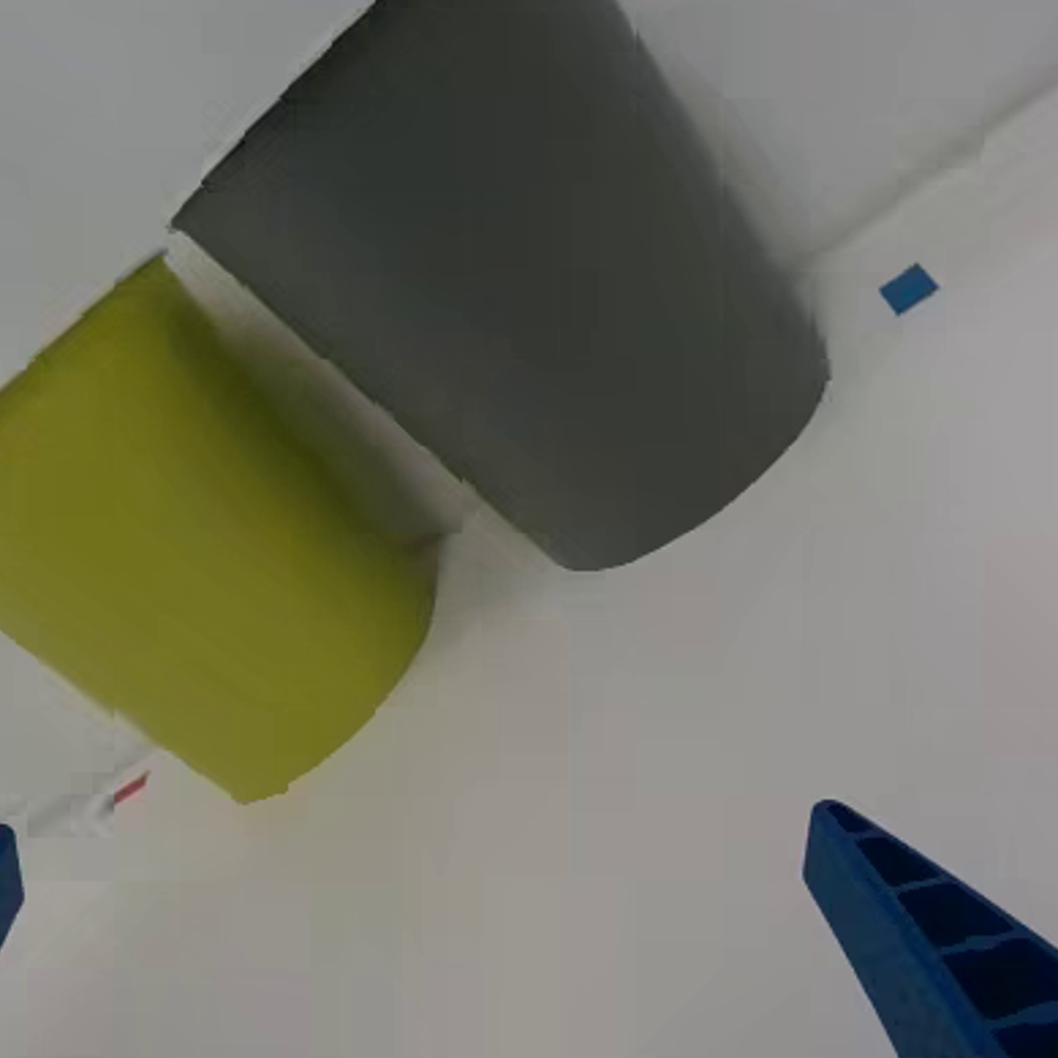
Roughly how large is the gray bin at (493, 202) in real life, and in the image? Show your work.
Real span ≈ 22.9 cm
Opposite edges: (343, 34), (770, 461)
Span in pixels = √((770 − 343)² + (461 − 34)²) = 604 px
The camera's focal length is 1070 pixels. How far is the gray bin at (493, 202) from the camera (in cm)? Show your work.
Depth = focal length × real span / span in pixels = 1070 × 22.9 / 604 = 40.6 cm
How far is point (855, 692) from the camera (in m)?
0.301
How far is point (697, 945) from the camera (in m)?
0.273
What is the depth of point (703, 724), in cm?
33.8
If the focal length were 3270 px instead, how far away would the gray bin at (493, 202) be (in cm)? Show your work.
Depth = focal length × real span / span in pixels = 3270 × 22.9 / 604 = 124.0 cm
